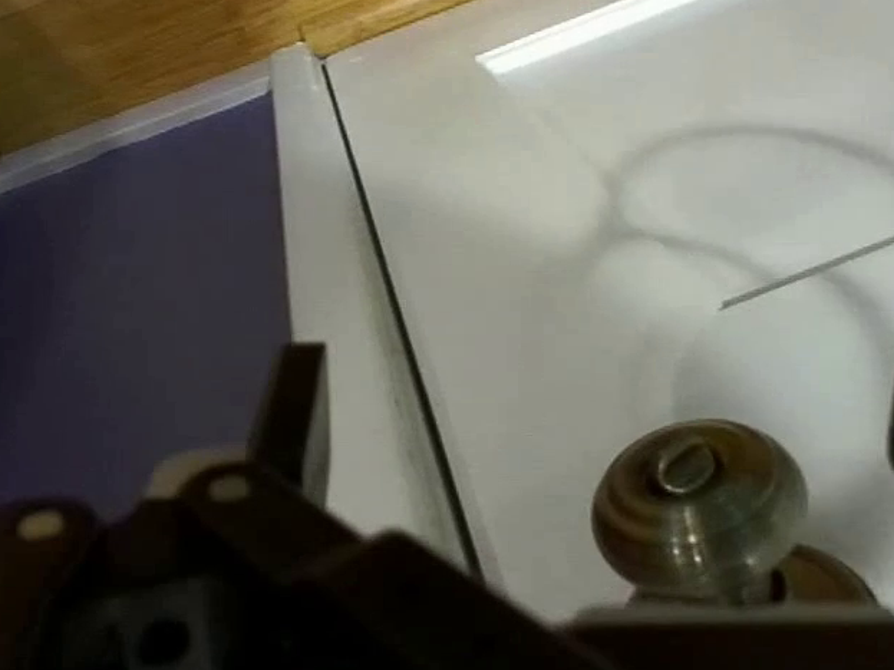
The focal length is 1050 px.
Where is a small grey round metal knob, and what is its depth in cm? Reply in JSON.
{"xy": [702, 492], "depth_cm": 24.6}
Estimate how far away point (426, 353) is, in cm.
47.1
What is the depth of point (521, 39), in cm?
88.6
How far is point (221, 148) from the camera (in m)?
0.898
